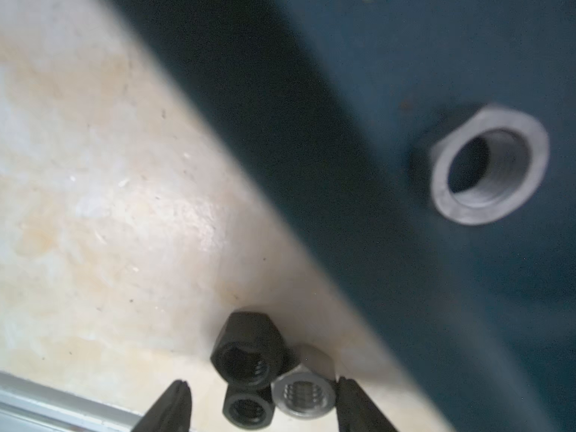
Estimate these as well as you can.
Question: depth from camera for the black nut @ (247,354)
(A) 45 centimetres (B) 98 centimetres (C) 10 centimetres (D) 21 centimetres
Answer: C

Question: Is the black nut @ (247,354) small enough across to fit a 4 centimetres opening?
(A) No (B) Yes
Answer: B

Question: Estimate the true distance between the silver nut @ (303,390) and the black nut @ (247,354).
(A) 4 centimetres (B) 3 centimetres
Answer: B

